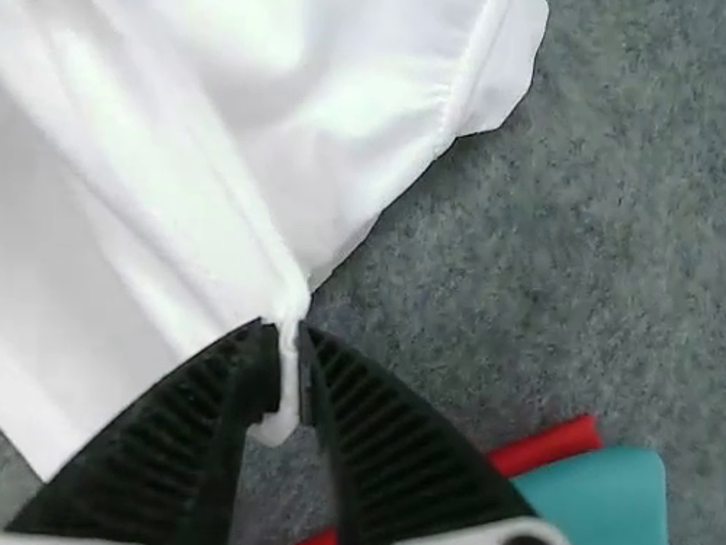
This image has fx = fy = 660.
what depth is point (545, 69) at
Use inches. 9.6 inches
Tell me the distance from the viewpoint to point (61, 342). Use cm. 18.4 centimetres
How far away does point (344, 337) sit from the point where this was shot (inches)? 8.6 inches
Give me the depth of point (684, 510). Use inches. 11.2 inches
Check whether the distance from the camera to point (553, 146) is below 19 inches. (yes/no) Yes
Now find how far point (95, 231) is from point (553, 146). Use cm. 16.5 centimetres
